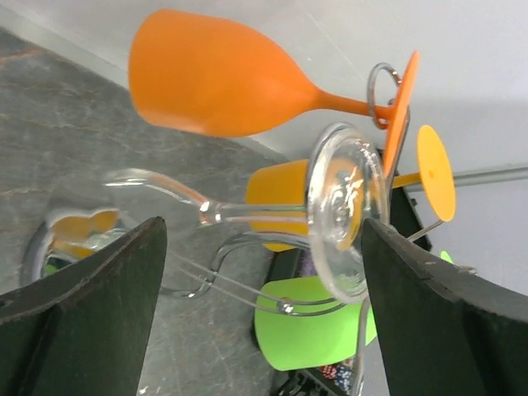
How far is the green cup from the end effector fingertips?
1: 0.334 meters
2: 0.224 meters
3: 0.500 meters
Answer: 2
